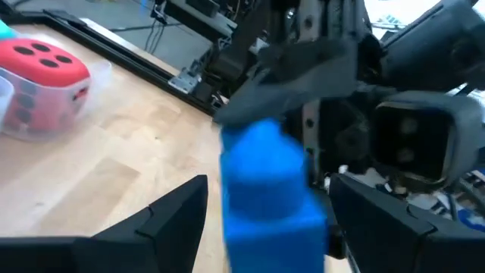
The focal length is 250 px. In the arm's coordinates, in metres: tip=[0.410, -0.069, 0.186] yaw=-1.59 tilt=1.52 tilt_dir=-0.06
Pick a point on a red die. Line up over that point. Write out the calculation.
Red die: at (46, 73)
Where the gripper would land: below the image
Gap right in the image ≈ -0.200 m
Gap up in the image ≈ 0.172 m
Image right, in the arm's axes = (cos(yaw), sin(yaw)) = (cos(-1.59), sin(-1.59)) = (-0.019, -1.000)
Image up, in the arm's axes = (-sin(yaw), cos(yaw)) = (1.000, -0.019)
Move = gap right × image right + gap up × image up = -0.200 × (-0.019, -1.000) + 0.172 × (1.000, -0.019) = (0.176, 0.197) m
Target = tip + move = (0.410, -0.069) + (0.176, 0.197) = (0.586, 0.128) m
Length of the move = √(0.176² + 0.197²) = 0.264 m
Already lined up (within 0.02 m)? 0.264 ≥ 0.02, so no
